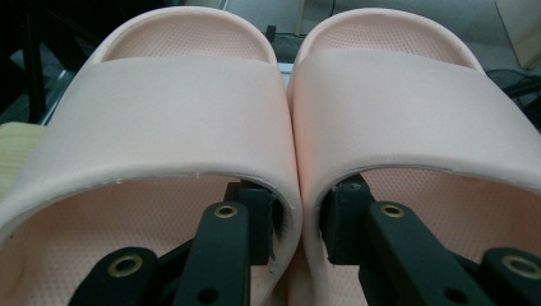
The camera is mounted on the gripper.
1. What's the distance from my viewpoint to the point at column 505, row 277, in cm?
5.2 centimetres
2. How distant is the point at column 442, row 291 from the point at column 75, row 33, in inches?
61.9 inches
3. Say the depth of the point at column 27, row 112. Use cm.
124.6 centimetres
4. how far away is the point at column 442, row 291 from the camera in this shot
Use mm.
45 millimetres
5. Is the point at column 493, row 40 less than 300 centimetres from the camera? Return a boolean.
True
